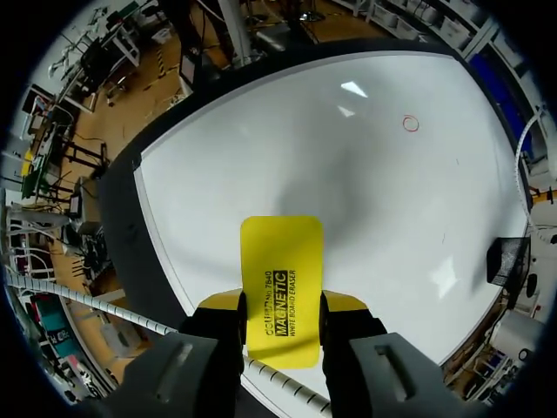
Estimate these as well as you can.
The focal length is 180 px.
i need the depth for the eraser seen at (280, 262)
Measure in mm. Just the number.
94
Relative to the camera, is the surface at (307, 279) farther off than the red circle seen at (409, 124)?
No.
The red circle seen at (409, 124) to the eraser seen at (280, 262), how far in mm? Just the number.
254
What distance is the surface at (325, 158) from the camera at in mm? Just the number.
194
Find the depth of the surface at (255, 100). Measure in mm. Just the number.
205
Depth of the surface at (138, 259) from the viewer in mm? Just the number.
200
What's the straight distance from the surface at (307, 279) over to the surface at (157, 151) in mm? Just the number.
257
